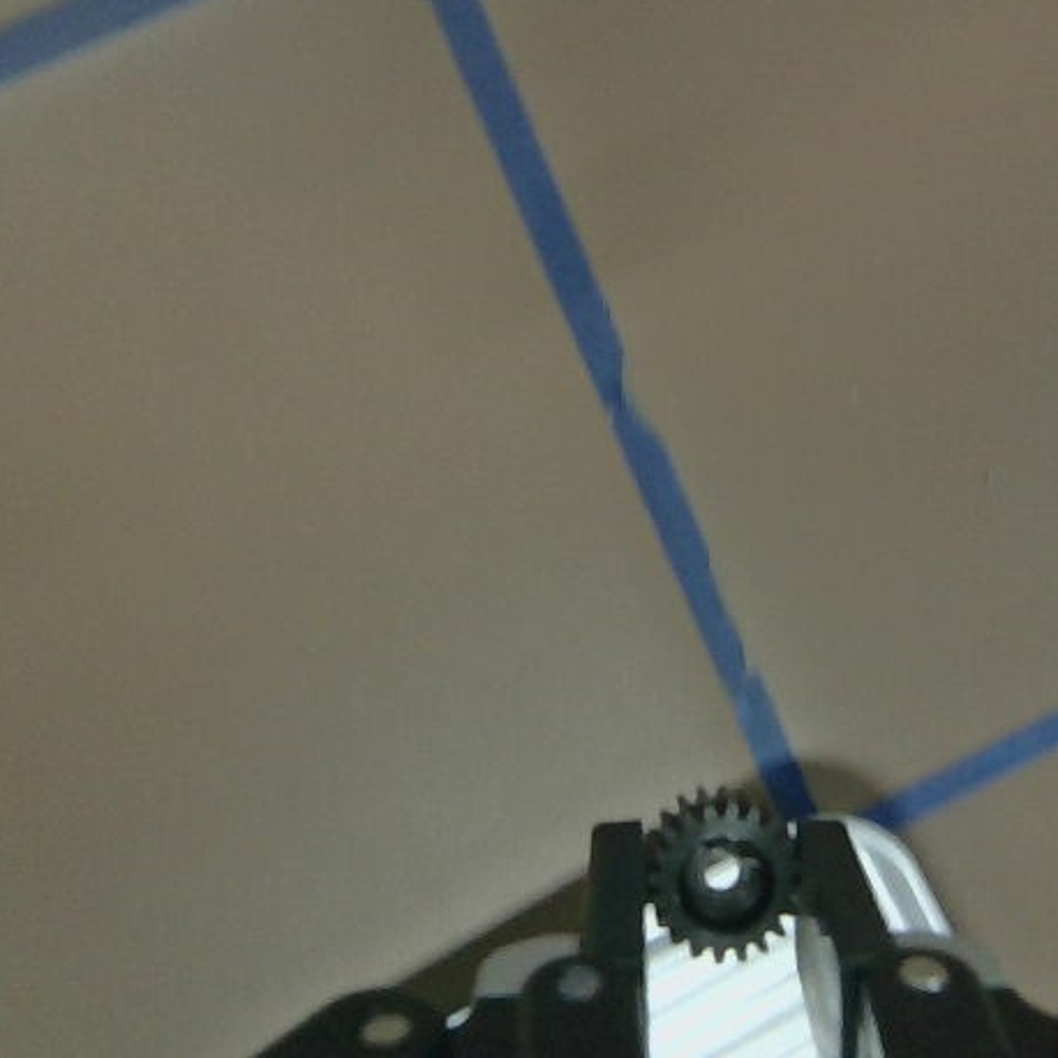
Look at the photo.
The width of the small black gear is 0.02 meters.
